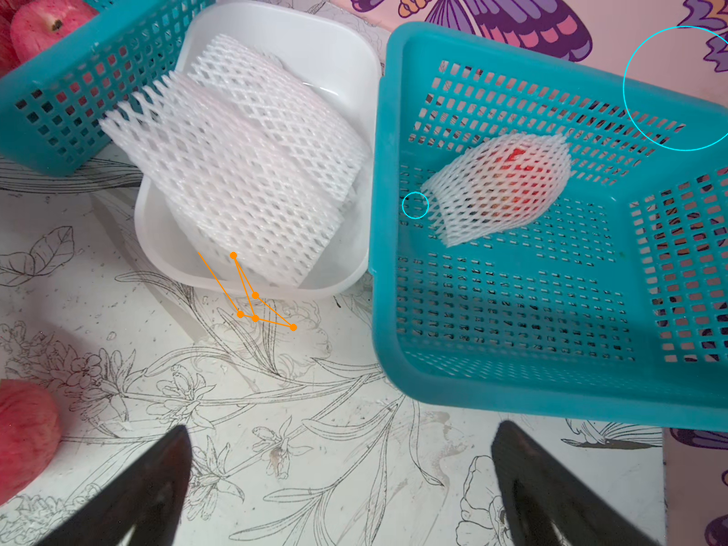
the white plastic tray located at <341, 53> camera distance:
29.5cm
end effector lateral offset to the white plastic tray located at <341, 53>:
Left 0.4cm
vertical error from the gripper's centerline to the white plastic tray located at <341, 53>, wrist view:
Up 12.9cm
